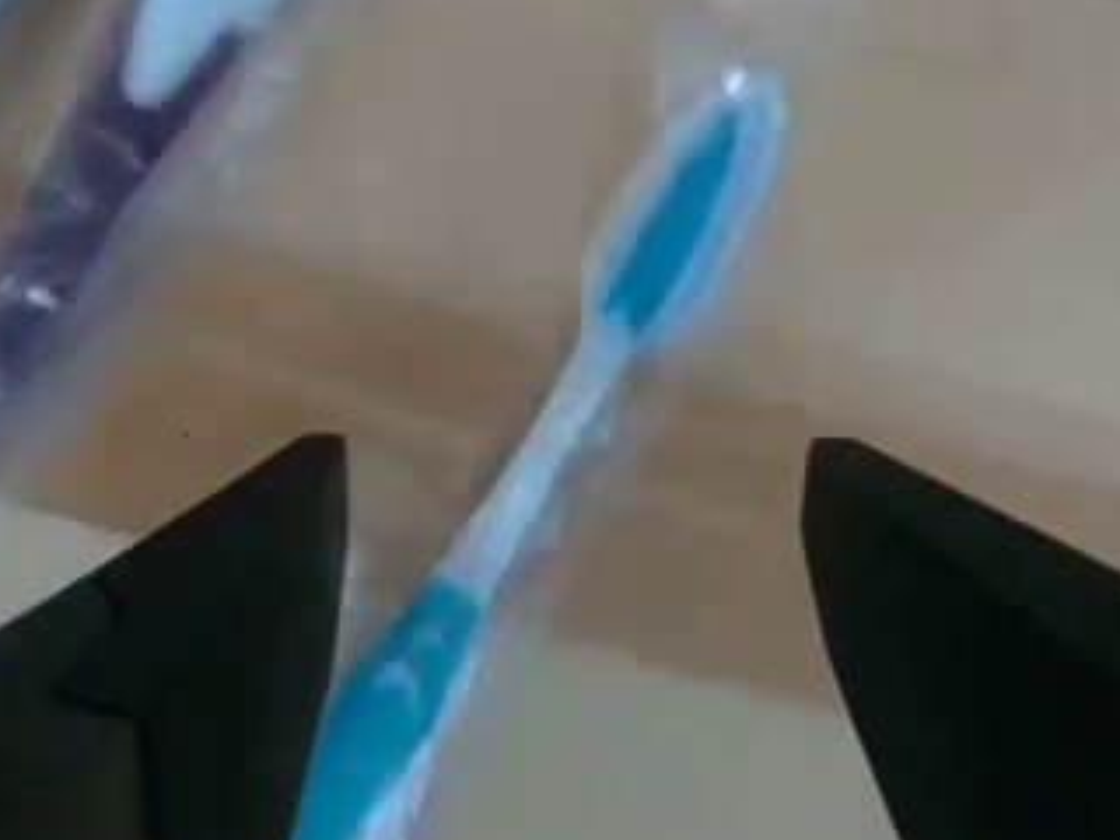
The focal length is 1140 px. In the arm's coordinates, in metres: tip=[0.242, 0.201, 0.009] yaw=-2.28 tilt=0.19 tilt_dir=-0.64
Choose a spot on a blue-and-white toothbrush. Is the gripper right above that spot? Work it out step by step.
Blue-and-white toothbrush: at (586, 393)
Where the gripper would land: (567, 421)
Offset right in the picture ≈ 0.002 m
Offset up in the picture ≈ 0.003 m
Picture right, in the arm's axes = (cos(yaw), sin(yaw)) = (cos(-2.28), sin(-2.28)) = (-0.651, -0.759)
Picture up, in the arm's axes = (-sin(yaw), cos(yaw)) = (0.759, -0.651)
Move = offset right × picture right + offset up × picture up = 0.002 × (-0.651, -0.759) + 0.003 × (0.759, -0.651) = (0.001, -0.003) m
Target = tip + move = (0.242, 0.201) + (0.001, -0.003) = (0.243, 0.198) m
Length of the move = √(0.001² + (-0.003)²) = 0.003 m
Lined up (within 0.02 m)? 0.003 < 0.02, so yes
